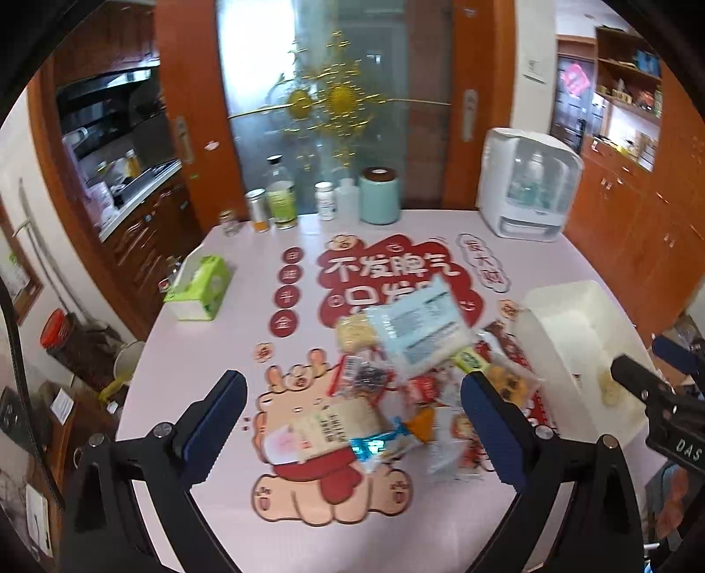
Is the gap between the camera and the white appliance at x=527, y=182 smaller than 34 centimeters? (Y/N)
N
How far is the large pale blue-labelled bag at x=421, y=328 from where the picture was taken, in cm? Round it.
~39 centimeters
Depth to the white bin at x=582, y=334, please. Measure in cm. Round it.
~40 centimeters
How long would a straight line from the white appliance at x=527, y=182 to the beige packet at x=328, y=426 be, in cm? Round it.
~70 centimeters
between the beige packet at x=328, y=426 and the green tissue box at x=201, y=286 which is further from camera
the green tissue box
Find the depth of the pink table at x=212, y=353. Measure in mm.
~430 millimeters
